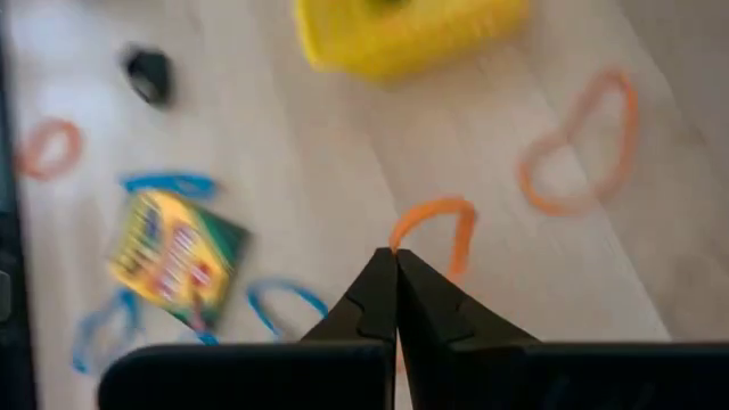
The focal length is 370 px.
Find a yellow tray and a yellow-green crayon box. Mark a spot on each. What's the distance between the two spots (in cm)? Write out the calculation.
Yellow tray: at (376, 39), depth ≈ 16.2 cm
Yellow-green crayon box: at (175, 255), depth ≈ 24.7 cm
Offset across the image ≈ 16.9 cm
Depth offset = 24.7 − 16.2 = 8.5 cm
Distance = √(offset across the image² + depth offset²) = √(16.9² + 8.5²) = 18.9 cm
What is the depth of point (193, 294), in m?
0.238
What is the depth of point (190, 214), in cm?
24.8
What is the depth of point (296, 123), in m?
0.240
